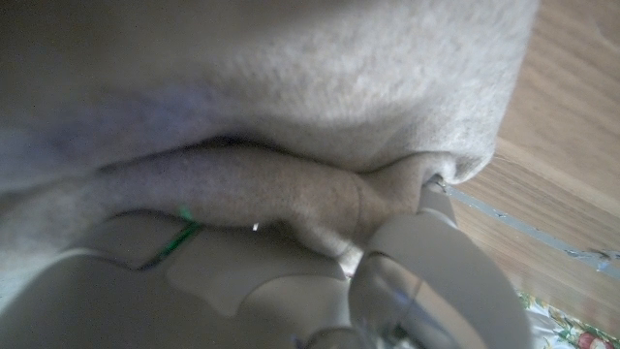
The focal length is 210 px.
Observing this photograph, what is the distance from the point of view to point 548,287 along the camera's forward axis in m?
0.310

